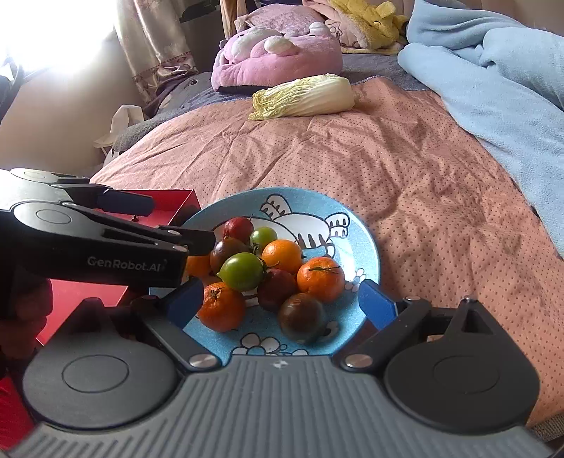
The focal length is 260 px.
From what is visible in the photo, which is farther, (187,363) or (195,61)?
(195,61)

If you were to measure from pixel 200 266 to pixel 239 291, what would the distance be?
0.056 meters

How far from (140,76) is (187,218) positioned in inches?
61.21

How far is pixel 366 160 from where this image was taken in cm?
32.7

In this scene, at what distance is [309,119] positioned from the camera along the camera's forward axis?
0.455 metres

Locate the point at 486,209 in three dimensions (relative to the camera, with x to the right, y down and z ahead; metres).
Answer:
(0.243, -0.013, 0.243)

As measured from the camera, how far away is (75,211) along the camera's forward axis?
0.104 meters

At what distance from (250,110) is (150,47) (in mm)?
1275

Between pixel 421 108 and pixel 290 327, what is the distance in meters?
0.422

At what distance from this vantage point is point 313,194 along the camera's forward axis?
271 millimetres

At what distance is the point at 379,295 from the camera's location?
10.8 centimetres

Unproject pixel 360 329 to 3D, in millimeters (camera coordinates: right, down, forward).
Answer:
(57, 80, 175)

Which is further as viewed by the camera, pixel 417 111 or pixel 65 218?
pixel 417 111

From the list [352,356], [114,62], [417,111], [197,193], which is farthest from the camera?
[114,62]

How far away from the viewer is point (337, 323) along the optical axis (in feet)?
0.604

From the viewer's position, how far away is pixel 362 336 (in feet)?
0.563

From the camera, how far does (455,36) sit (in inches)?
17.90

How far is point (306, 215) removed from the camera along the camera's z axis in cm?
27.6

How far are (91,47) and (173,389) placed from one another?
1760mm

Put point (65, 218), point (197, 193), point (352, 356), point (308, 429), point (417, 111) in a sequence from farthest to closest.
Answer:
point (417, 111) > point (197, 193) > point (65, 218) > point (352, 356) > point (308, 429)

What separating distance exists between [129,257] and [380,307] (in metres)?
0.109

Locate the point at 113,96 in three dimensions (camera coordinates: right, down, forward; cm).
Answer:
(-100.5, -74.2, 120.5)

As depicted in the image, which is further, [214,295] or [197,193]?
[197,193]
